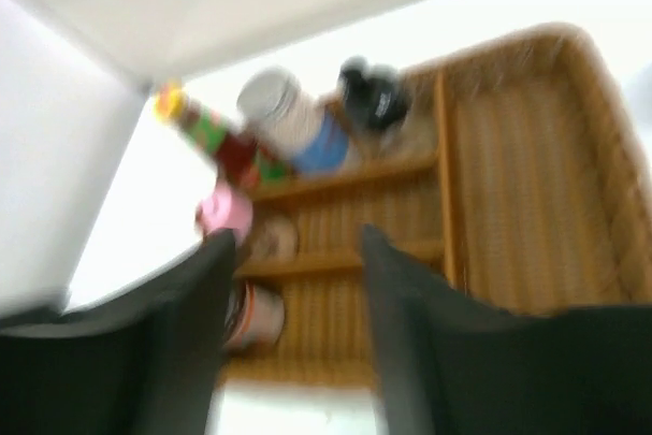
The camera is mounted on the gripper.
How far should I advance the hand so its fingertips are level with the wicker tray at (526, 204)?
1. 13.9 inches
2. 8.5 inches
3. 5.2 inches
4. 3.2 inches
3

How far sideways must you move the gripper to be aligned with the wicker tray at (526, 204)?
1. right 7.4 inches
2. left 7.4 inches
1

